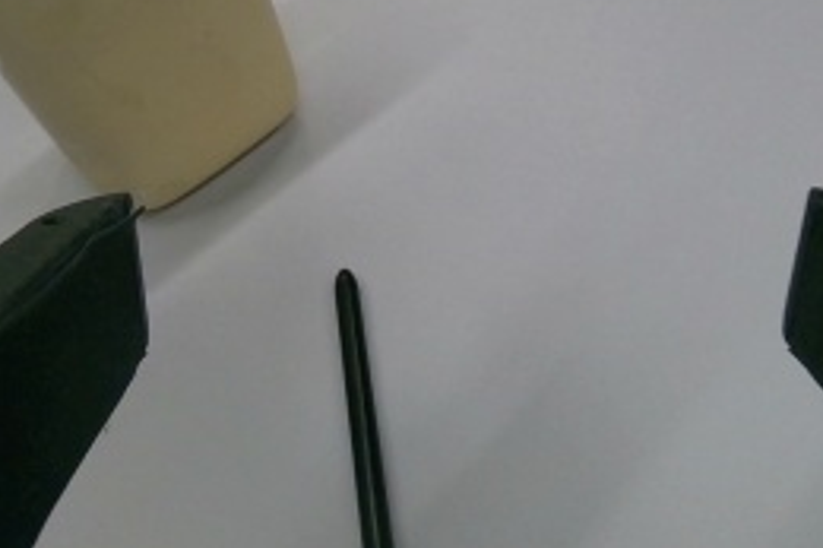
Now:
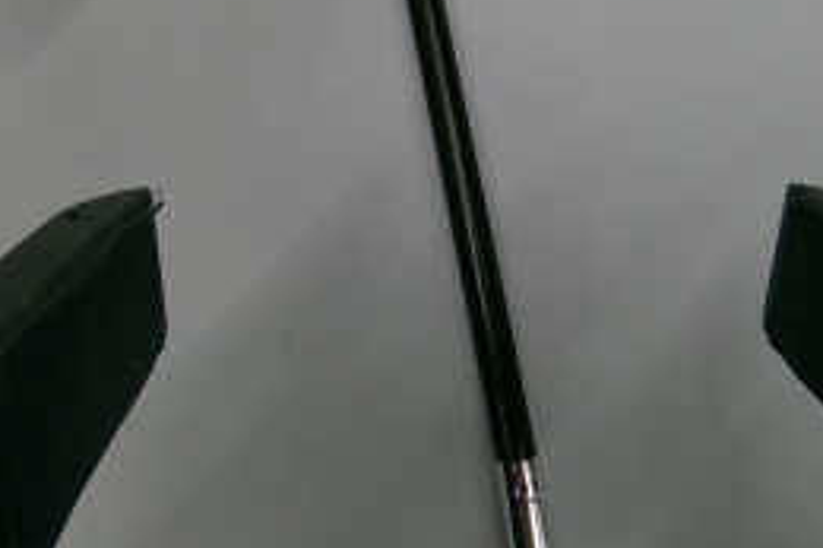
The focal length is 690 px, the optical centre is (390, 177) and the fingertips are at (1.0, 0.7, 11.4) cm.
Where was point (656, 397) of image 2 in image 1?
out of view
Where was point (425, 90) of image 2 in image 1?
[343, 358]
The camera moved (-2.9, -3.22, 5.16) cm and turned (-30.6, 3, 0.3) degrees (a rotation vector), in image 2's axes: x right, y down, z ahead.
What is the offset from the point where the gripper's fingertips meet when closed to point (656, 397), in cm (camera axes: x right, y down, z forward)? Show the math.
Match in image 1: out of view, so can't triangulate
Estimated depth ≈ 12.2 cm
Right of the camera = (x - centre x) · depth / focal length = (656 - 390) · 12.2 / 690 = 4.7 cm
Down from the camera = (y - centre y) · depth / focal length = (397 - 177) · 12.2 / 690 = 3.9 cm
Offset = (right, down, depth) - fingertips = (4.7, 3.9, 12.2) - (1.0, 0.7, 11.4) = (3.7, 3.2, 0.8) cm
Between the fingers? no
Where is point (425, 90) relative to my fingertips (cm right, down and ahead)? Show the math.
Match in image 1: (343, 358)
Lens distortion: small
Without the rotation = (343, 358) rotated by (30.6, -3, -0.3) degrees = (305, -19)
Shift in x = 305 - 425 = -120 px
Pixels from centre = 305 - 390 = -85 px
Depth = (focal length · move right - pixels from centre · move ahead) / shift = (690 · (-2.9) - (-85) · 5.16) / (-120) = (-2001 - (-438.6)) / (-120) = -1562.4 / (-120) = 13.0 cm
Right of the camera = (x - centre x) · depth / focal length = (425 - 390) · 13.0 / 690 = 0.7 cm
Down from the camera = (y - centre y) · depth / focal length = (90 - 177) · 13.0 / 690 = -1.6 cm
Offset = (right, down, depth) - fingertips = (0.7, -1.6, 13.0) - (1.0, 0.7, 11.4) = (-0.3, -2.3, 1.6) cm
Between the fingers? no
